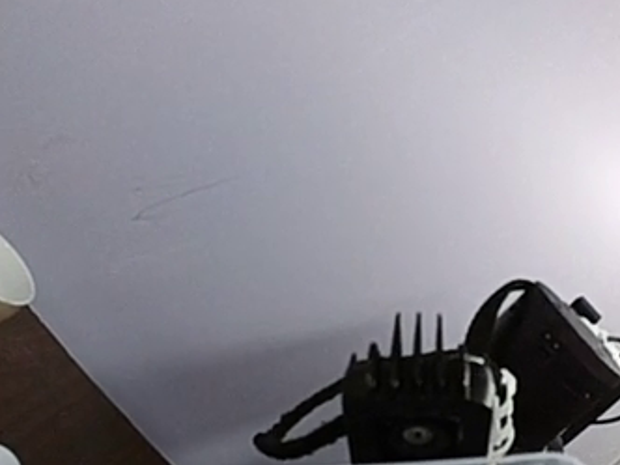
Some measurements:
Q: When you look at this picture and think about how far things are from the camera, which would you say is nearer, pixel (464, 14) or pixel (445, 434)?
(a) pixel (464, 14)
(b) pixel (445, 434)
A: b
Q: Determine whether pixel (337, 238) or pixel (581, 335) is closer to the camera.
(a) pixel (581, 335)
(b) pixel (337, 238)
A: a
Q: What's the distance to pixel (564, 43) from the camera position?
(a) 145 centimetres
(b) 71 centimetres
(c) 101 centimetres
(d) 207 centimetres
A: b
Q: How much further from the camera does pixel (137, 232) appear to be than pixel (12, 361)?
(a) 64 centimetres
(b) 34 centimetres
(c) 124 centimetres
(d) 17 centimetres
A: d
